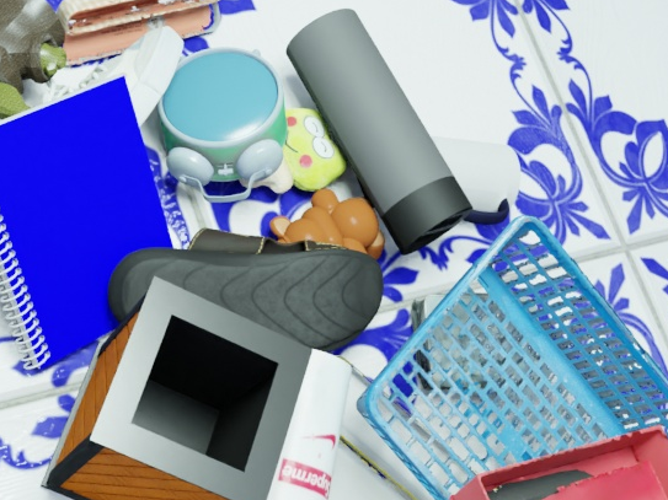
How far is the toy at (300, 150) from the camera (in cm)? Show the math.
Opposite edges: (246, 182), (333, 181)
Physical size across the line of sight ≈ 8.8 cm
Apparent size = √((333 - 246)² + (182 - 181)²) = 87 px
Focal length ≈ 1130 px
Depth = focal length · physical size / apparent size = 1130 · 8.8 / 87 = 114.3 cm
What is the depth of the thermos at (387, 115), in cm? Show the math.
Opposite edges: (310, 22), (439, 236)
Physical size across the line of sight ≈ 24.8 cm
Apparent size = √((439 - 310)² + (236 - 22)²) = 250 px
Depth = focal length · physical size / apparent size = 1130 · 24.8 / 250 = 112.1 cm
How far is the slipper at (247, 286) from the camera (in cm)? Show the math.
Opposite edges: (115, 268), (380, 305)
Physical size across the line of sight ≈ 24.7 cm
Apparent size = √((380 - 115)² + (305 - 268)²) = 268 px
Depth = focal length · physical size / apparent size = 1130 · 24.7 / 268 = 104.1 cm
